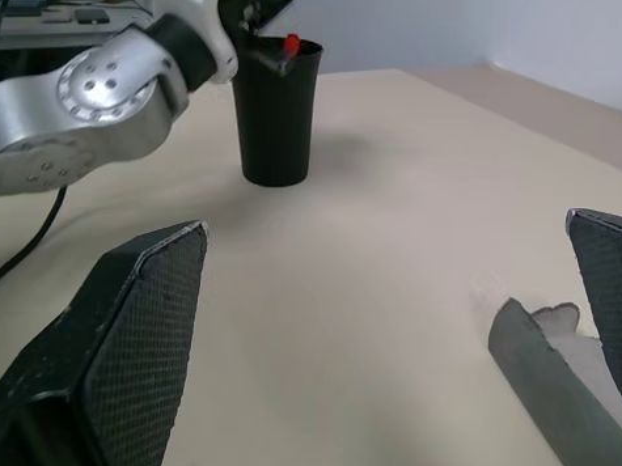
depth check: the point at [127, 63] vs the point at [170, 261], which is farther
Answer in a sentence.
Answer:
The point at [127, 63] is more distant.
Depth to the point at [534, 327], please. [centimetres] Answer in a sentence.
Answer:
That's 24.6 centimetres.
how far away is the point at [534, 327] from the point at [134, 300]
[centimetres] Answer in a sentence.
Answer:
I get 22.2 centimetres.
